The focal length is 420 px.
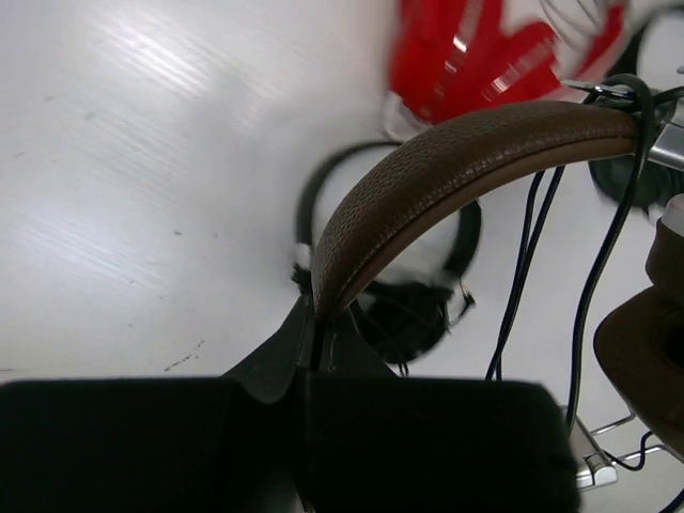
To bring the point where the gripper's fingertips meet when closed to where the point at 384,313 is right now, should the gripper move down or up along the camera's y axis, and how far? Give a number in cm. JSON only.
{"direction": "down", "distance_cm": 2.2}

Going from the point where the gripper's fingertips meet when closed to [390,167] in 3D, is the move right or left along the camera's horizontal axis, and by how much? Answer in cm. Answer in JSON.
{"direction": "right", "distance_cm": 1.9}

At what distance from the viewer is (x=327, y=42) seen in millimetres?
283

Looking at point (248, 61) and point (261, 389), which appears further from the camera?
point (248, 61)

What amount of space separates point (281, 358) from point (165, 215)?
0.777 feet

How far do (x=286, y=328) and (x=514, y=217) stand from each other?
1.039 ft

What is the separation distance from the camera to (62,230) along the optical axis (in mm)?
279

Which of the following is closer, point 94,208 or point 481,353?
point 94,208

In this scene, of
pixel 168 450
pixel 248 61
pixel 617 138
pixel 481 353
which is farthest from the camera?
pixel 481 353

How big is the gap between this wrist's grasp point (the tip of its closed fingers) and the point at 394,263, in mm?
209

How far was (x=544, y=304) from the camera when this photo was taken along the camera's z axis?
0.419 metres

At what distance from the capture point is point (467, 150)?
0.318 feet

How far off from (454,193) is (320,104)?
8.83 inches

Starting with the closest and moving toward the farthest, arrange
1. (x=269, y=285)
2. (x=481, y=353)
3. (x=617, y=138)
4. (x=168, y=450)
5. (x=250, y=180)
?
(x=168, y=450)
(x=617, y=138)
(x=250, y=180)
(x=269, y=285)
(x=481, y=353)

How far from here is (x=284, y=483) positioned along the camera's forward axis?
69 mm

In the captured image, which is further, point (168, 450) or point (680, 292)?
point (680, 292)

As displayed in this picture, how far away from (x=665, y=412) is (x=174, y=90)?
0.302 metres

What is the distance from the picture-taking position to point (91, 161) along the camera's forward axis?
0.269m

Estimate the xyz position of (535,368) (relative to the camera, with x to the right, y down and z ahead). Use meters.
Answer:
(0.208, 0.116, 0.448)

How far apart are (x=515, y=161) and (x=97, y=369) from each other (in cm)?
33.6

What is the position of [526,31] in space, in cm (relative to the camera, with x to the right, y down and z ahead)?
(11.0, -13.6, 24.7)

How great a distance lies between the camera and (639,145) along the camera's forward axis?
97 millimetres

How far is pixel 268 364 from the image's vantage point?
0.285 ft

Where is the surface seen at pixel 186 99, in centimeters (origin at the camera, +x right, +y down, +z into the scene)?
(-10.1, -10.5, 27.2)

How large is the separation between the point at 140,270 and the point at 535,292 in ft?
1.160

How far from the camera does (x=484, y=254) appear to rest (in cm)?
37.8

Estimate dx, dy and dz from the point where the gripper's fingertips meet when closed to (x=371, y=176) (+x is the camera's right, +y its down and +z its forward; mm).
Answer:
(14, -39, -35)
